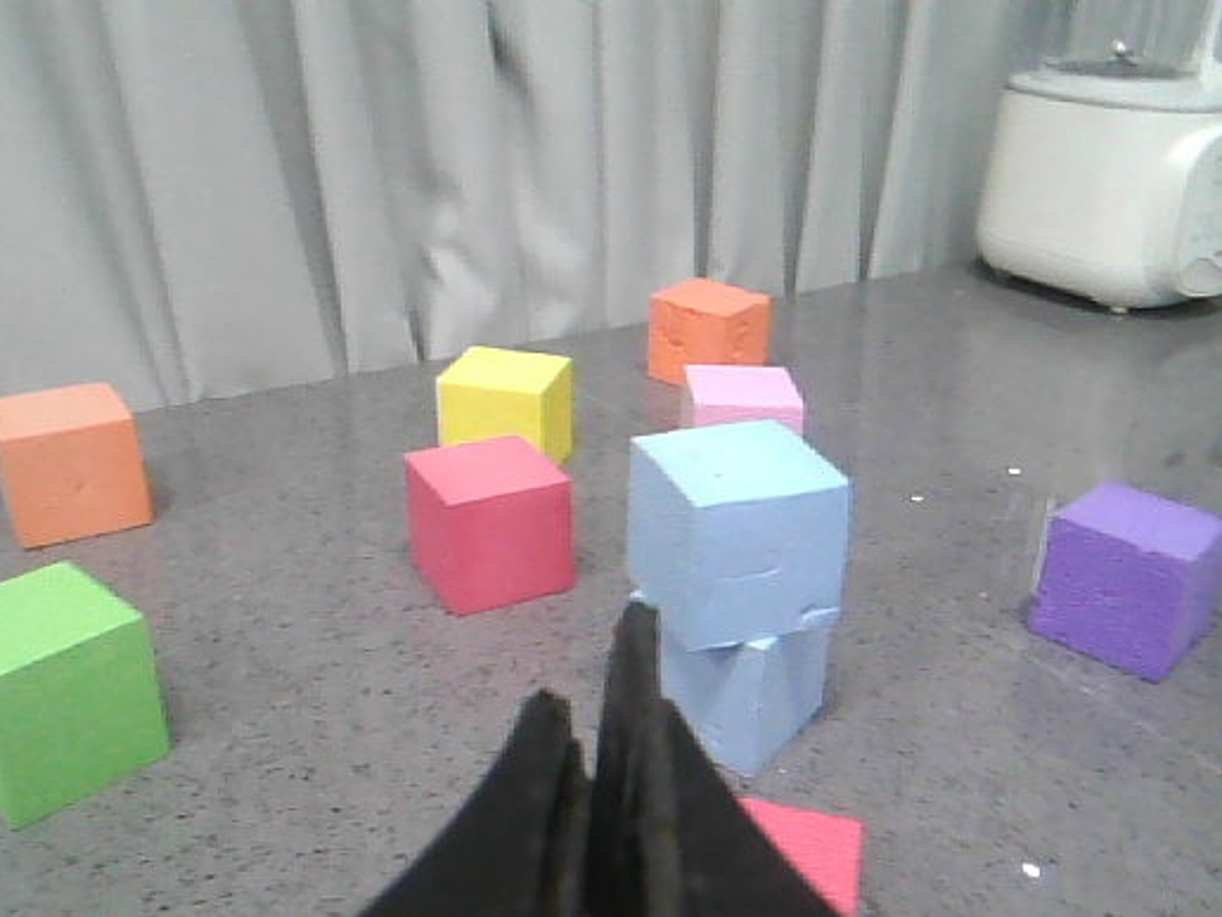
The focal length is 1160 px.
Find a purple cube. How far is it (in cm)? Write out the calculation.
Pixel: (1135, 562)
Opposite edges: (1102, 660), (1155, 495)
Size in pixels = √((1155 − 1102)² + (660 − 495)²) = 173 px
True size ≈ 8.0 cm
Depth = focal length × true size / size in pixels = 1160 × 8.0 / 173 = 53.6 cm
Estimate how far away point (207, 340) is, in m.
0.746
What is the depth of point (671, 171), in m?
0.908
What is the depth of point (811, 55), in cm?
93.9
